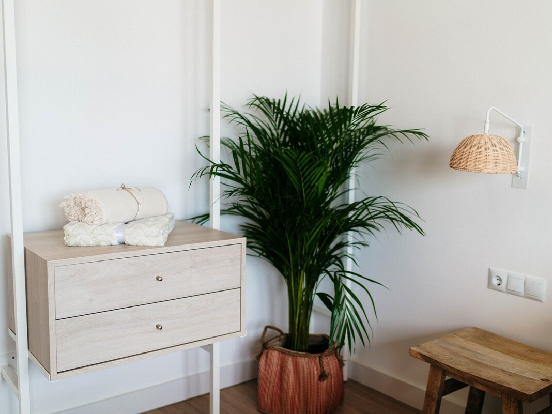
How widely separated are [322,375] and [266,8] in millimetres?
1682

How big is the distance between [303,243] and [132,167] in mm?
775

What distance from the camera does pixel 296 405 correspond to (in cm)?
229

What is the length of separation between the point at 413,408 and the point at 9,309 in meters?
1.72

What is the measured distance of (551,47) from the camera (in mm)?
1867

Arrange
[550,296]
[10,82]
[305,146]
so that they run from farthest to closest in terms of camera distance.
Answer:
[305,146] > [550,296] > [10,82]

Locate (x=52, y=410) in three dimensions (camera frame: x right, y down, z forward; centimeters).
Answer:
(-87, 79, 212)

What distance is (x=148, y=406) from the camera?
2355 millimetres

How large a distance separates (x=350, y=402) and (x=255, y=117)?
1.39 m

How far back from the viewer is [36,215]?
203cm

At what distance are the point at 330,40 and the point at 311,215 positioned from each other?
103 cm

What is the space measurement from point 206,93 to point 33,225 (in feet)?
2.98

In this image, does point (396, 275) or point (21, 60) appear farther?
point (396, 275)

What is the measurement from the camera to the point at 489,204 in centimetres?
208

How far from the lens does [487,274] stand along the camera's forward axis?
2.11m

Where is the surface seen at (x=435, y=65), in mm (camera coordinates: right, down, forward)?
(665, -589, 2245)

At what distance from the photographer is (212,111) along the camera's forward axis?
2116mm

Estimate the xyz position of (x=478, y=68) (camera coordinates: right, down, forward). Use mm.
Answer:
(785, -537, 2093)

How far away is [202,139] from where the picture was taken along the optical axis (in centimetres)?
241

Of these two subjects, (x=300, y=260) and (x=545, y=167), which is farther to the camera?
(x=300, y=260)

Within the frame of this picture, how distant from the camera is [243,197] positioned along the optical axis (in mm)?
2579

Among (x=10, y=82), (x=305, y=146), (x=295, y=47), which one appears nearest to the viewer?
(x=10, y=82)

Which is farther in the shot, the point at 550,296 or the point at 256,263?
the point at 256,263
